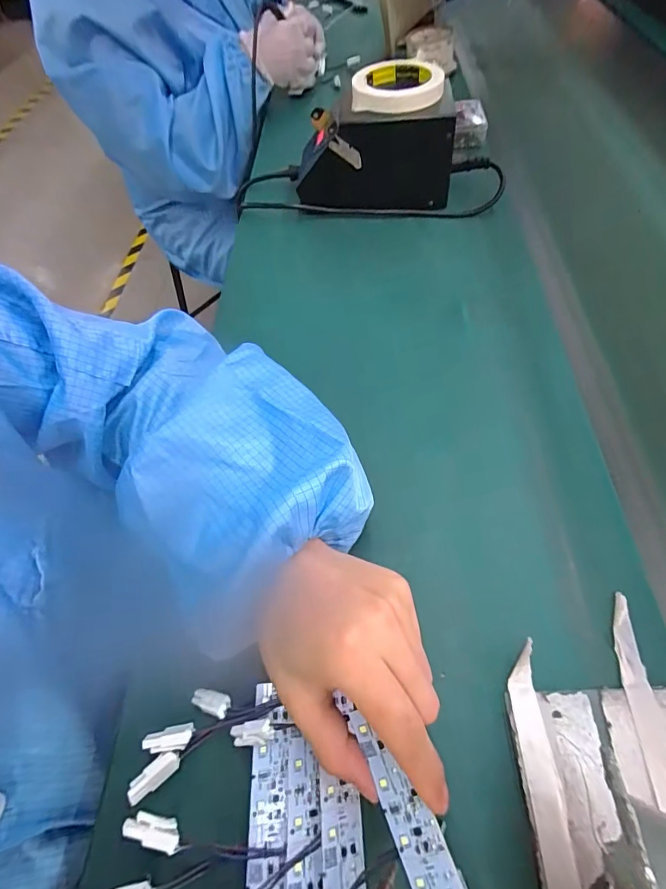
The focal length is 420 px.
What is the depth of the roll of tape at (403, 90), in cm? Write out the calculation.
Opposite edges: (351, 87), (444, 87)
Real size ≈ 10.4 cm
Size in pixels = 444 − 351 = 93 px
Depth = focal length × real size / size in pixels = 420 × 10.4 / 93 = 47.0 cm
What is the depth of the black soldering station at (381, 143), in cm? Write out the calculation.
Opposite edges: (304, 147), (454, 147)
Real size ≈ 18.1 cm
Size in pixels = 454 − 304 = 150 px
Depth = focal length × real size / size in pixels = 420 × 18.1 / 150 = 50.7 cm
